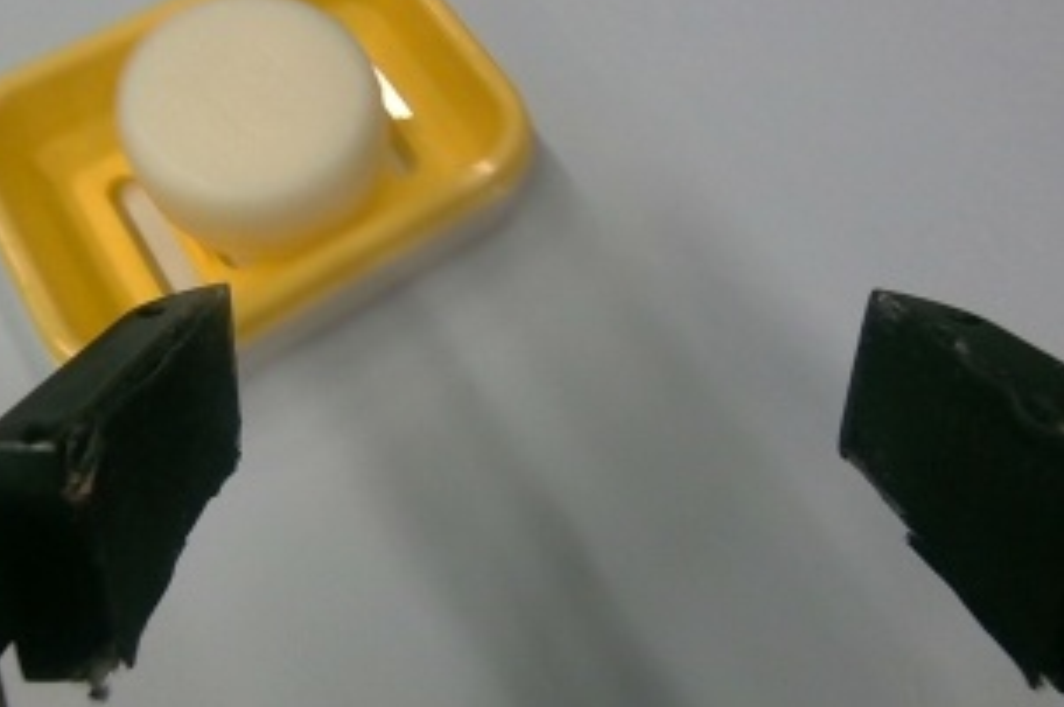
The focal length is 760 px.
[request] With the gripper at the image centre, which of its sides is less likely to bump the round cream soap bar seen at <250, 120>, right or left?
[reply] right
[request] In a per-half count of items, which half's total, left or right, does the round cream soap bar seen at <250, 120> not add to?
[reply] right
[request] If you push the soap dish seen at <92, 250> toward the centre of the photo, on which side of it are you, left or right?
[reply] left
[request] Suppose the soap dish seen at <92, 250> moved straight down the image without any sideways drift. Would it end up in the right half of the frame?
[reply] no
